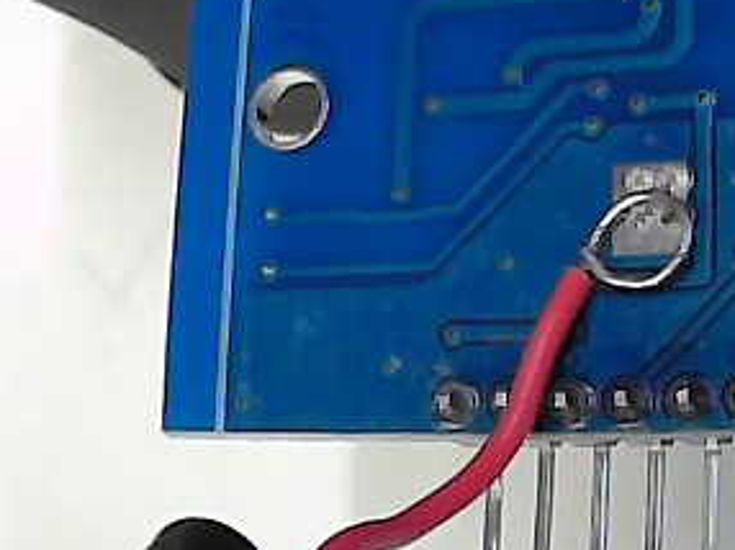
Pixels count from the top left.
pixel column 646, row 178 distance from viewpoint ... 15.2 cm.
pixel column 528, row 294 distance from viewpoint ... 15.5 cm.
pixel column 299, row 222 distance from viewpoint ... 16.6 cm.
